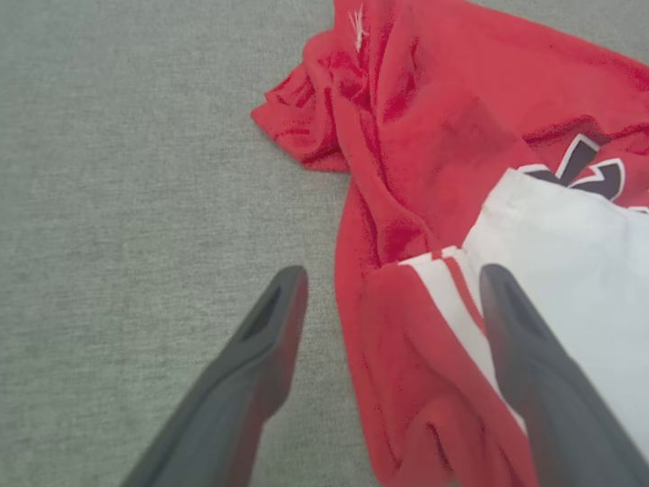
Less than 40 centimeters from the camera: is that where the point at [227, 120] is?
Yep.
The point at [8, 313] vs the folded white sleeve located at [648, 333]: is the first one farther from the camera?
Yep.
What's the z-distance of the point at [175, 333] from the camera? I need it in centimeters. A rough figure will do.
Roughly 17 centimeters.
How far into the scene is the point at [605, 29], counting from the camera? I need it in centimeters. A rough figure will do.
Roughly 25 centimeters.
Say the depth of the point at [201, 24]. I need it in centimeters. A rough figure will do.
Roughly 27 centimeters.
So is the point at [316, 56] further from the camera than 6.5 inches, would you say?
Yep.
